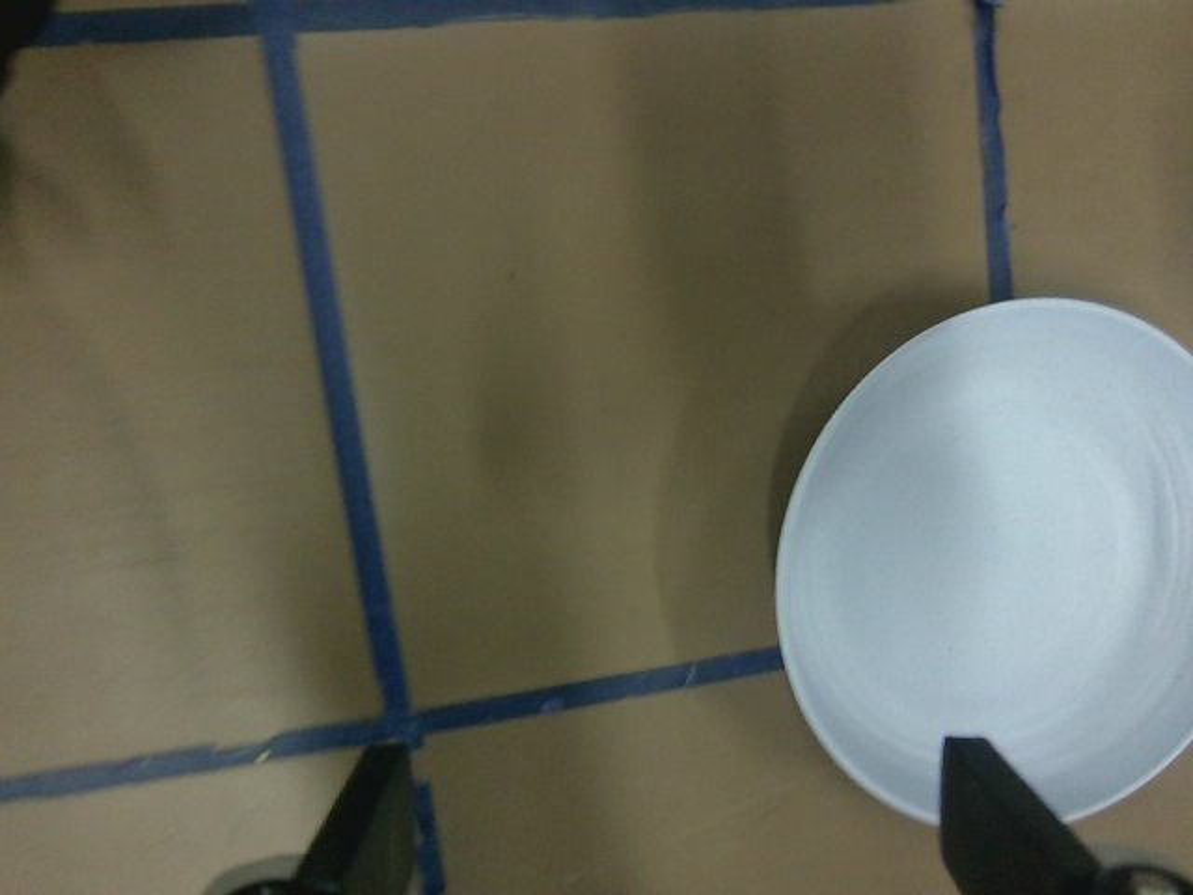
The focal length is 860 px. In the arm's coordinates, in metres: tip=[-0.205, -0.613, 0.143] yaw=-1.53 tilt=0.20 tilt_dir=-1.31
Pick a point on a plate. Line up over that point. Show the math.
Plate: pixel (983, 569)
Spot straight below the gripper: (559, 583)
Offset right in the image ~ 0.166 m
Offset up in the image ~ -0.004 m
Image right, in the arm's axes = (cos(yaw), sin(yaw)) = (cos(-1.53), sin(-1.53)) = (0.041, -0.999)
Image up, in the arm's axes = (-sin(yaw), cos(yaw)) = (0.999, 0.041)
Move = offset right * image right + offset up * image up = 0.166 * (0.041, -0.999) + (-0.004) * (0.999, 0.041) = (0.003, -0.166) m
Target = tip + move = (-0.205, -0.613) + (0.003, -0.166) = (-0.202, -0.779) m
Distance to move = sqrt(0.003**2 + (-0.166)**2) = 0.166 m
Lined up already (within 0.02 m)? 0.166 >= 0.02, so no
